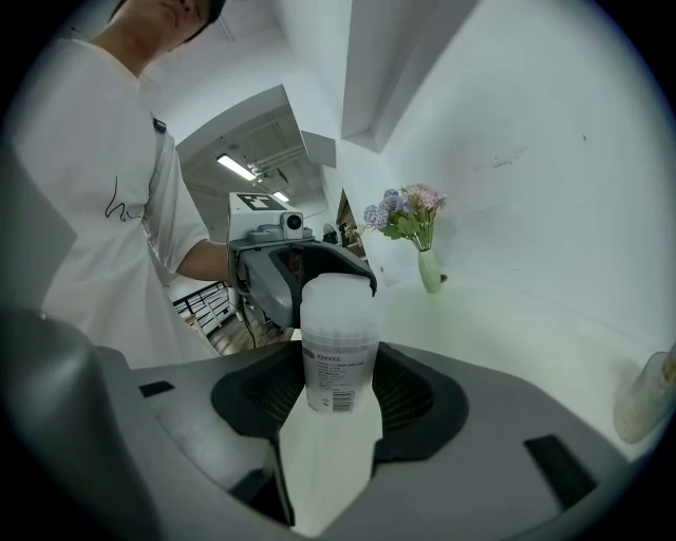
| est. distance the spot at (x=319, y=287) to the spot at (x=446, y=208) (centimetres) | 53.0 |
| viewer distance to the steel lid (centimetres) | No steel lid in view. |
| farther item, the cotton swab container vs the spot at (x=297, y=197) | spot at (x=297, y=197) |
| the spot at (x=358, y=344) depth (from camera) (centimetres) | 7.4 |
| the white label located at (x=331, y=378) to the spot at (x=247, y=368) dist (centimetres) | 4.5 |
